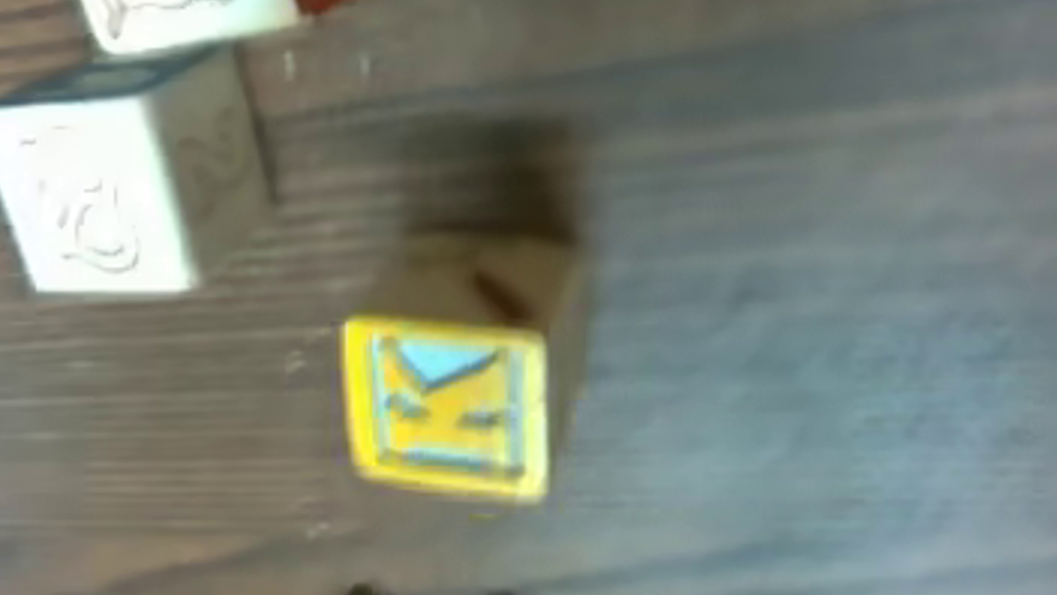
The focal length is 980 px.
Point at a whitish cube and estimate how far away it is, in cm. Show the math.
Location: (115, 172)
Endpoints: (1, 214), (258, 144)
Apparent size = √((258 − 1)² + (214 − 144)²) = 266 px
Actual size ≈ 4.1 cm
Distance from the camera = focal length × actual size / apparent size = 980 × 4.1 / 266 = 15.1 cm
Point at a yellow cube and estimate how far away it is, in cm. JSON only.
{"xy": [454, 407], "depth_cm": 14.3}
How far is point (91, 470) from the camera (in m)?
0.216
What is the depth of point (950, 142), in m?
0.138
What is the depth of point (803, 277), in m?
0.153
